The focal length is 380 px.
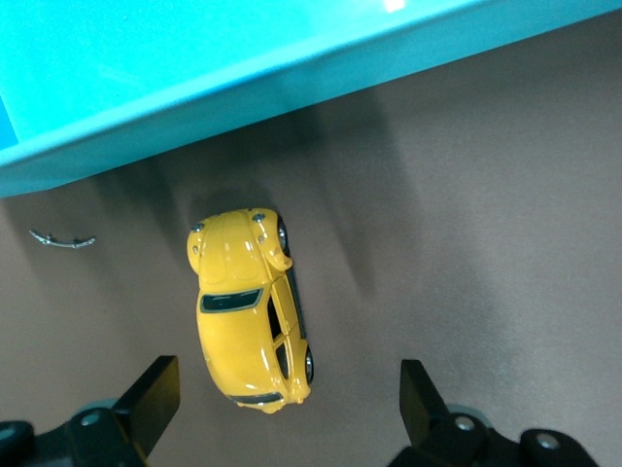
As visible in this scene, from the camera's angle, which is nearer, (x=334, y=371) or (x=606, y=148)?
(x=606, y=148)

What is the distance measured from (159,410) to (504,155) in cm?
17.4

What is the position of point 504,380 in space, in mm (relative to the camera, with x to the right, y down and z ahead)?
(96, 72, 189)

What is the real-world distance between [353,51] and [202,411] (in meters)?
0.214

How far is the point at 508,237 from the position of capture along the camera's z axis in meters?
0.174

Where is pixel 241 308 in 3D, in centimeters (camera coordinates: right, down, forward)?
(-3.2, 3.2, 16.8)

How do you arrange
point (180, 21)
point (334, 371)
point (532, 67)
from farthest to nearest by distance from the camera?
1. point (334, 371)
2. point (180, 21)
3. point (532, 67)

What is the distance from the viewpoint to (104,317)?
8.80 inches

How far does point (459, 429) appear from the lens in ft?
0.334

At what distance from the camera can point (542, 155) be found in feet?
0.539

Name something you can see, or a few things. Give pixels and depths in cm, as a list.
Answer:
- bin wall [243, 88]: 10.6 cm

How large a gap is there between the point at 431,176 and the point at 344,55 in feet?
0.292

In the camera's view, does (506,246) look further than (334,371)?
No

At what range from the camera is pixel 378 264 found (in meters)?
0.188

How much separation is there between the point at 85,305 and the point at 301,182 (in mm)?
152

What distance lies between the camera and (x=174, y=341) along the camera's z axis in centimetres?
21.9

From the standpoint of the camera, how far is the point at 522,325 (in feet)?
0.595

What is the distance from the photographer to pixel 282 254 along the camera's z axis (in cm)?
18.0
